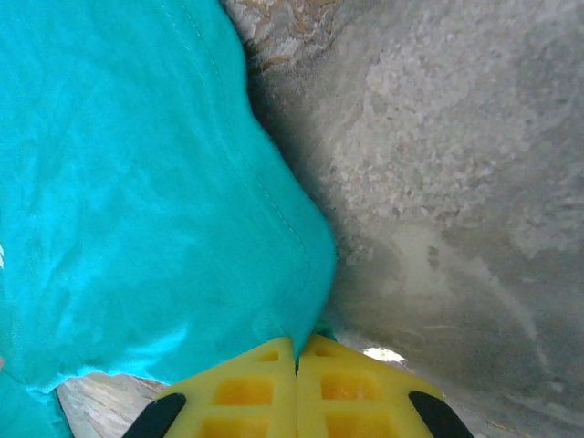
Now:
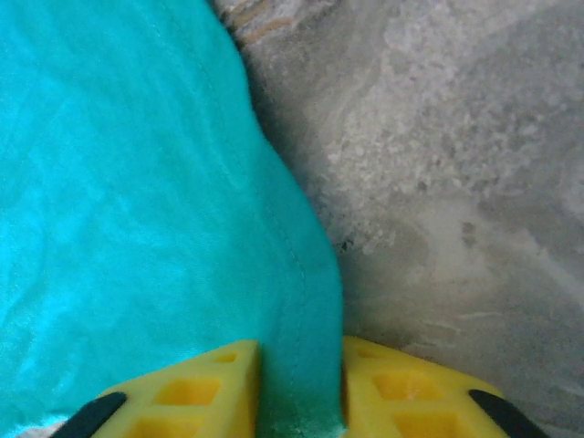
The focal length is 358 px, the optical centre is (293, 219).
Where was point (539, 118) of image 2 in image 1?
[493, 163]
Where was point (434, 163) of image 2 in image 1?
[406, 193]
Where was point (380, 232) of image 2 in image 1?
[361, 247]
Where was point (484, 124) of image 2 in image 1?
[448, 164]
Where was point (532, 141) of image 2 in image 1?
[486, 183]
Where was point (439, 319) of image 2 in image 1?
[408, 327]
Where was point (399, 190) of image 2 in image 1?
[376, 213]
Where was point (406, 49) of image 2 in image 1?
[384, 93]
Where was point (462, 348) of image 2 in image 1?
[426, 354]
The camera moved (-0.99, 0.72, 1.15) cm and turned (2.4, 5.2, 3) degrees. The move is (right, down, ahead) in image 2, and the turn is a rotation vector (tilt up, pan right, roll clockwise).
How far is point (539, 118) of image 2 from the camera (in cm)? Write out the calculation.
Match in image 1: (493, 163)
Lens distortion: small
Corrected for the turn = (493, 163) rotated by (-2.4, -5.2, -3) degrees = (449, 171)
Disparity in x = 449 - 539 = -90 px
Pixels from centre = 449 - 293 = 156 px
Depth = (focal length * move right - pixels from centre * move ahead) / disparity = (358 * (-0.99) - 156 * 1.15) / (-90) = (-354.42 - 179.4) / (-90) = -533.82 / (-90) = 5.9 cm
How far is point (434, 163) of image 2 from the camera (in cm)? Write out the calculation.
Match in image 1: (406, 193)
Lens distortion: small
Corrected for the turn = (406, 193) rotated by (-2.4, -5.2, -3) degrees = (370, 204)
Disparity in x = 370 - 434 = -64 px
Pixels from centre = 370 - 293 = 77 px
Depth = (focal length * move right - pixels from centre * move ahead) / disparity = (358 * (-0.99) - 77 * 1.15) / (-64) = (-354.42 - 88.55) / (-64) = -442.97 / (-64) = 6.9 cm
